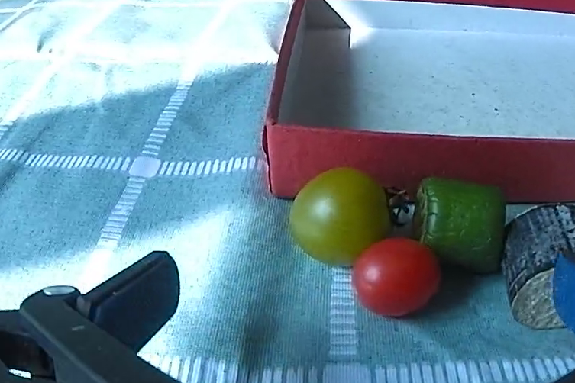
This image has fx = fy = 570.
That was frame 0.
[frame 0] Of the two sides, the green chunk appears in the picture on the right.
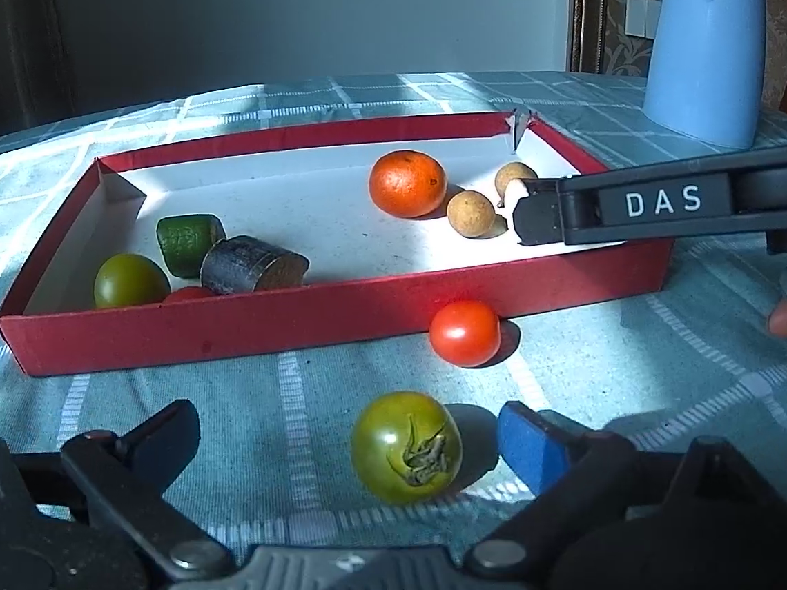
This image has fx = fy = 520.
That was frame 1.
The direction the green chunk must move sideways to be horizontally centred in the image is right.
